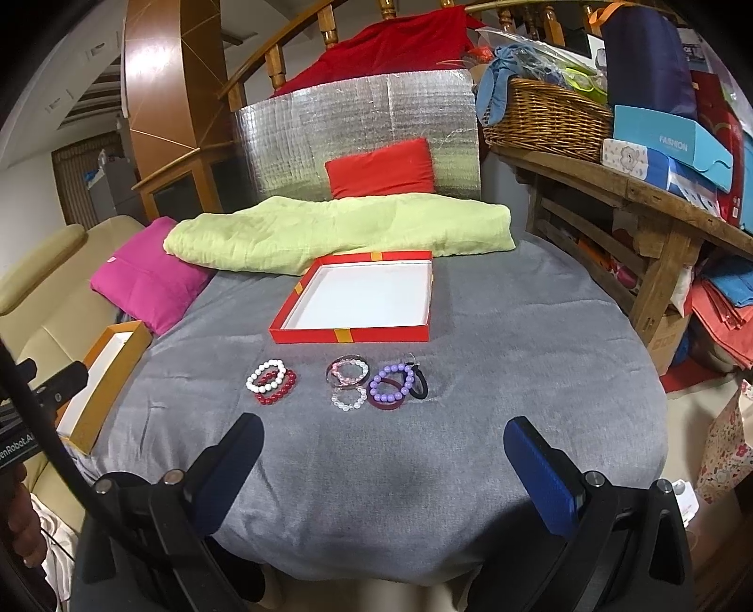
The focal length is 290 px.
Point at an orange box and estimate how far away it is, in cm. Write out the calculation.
Pixel: (343, 292)
Opposite edges: (287, 298), (430, 296)
Size in pixels = sqrt((430 - 287)**2 + (298 - 296)**2) = 143 px
Real size ~ 27.3 cm
Depth = focal length * real size / size in pixels = 290 * 27.3 / 143 = 55.4 cm
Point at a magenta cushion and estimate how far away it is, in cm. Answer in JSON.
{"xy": [145, 281], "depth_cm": 57.0}
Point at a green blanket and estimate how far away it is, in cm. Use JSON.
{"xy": [278, 237], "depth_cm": 63.0}
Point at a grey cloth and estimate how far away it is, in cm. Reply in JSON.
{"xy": [409, 494], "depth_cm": 26.6}
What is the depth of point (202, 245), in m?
0.601
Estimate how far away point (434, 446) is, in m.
0.297
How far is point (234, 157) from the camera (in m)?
0.987
